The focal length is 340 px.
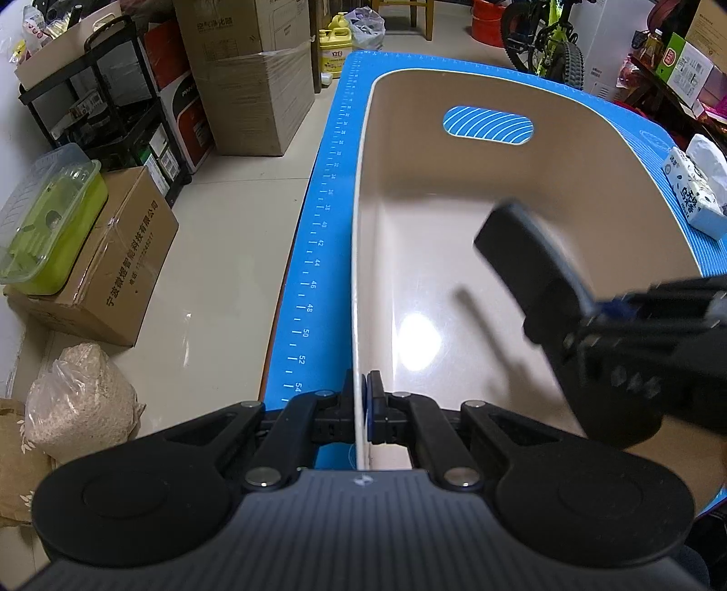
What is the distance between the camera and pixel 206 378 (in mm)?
672

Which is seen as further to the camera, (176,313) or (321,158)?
(176,313)

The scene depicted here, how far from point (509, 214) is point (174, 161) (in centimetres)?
104.0

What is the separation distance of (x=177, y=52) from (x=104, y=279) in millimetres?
662

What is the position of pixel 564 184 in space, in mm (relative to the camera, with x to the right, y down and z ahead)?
(186, -105, 263)

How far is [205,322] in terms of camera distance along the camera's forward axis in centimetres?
73.2

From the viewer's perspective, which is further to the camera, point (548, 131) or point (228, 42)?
point (228, 42)

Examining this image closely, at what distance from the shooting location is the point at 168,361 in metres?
0.681

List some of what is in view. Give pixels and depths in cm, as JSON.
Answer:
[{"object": "bright blue mat", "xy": [327, 227], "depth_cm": 27.5}, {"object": "basket", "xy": [454, 150], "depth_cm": 26.7}]

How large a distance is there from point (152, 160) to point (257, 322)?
0.573 meters

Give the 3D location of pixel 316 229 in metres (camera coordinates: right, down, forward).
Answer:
(-0.039, -0.055, 0.274)

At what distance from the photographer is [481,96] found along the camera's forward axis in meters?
0.226

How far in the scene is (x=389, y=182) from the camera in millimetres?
280

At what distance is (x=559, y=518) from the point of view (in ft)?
0.132

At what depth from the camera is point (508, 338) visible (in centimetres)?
23.1

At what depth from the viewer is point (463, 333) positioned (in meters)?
0.233

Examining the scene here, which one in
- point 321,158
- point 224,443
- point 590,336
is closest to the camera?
point 224,443

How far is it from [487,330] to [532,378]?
49 millimetres
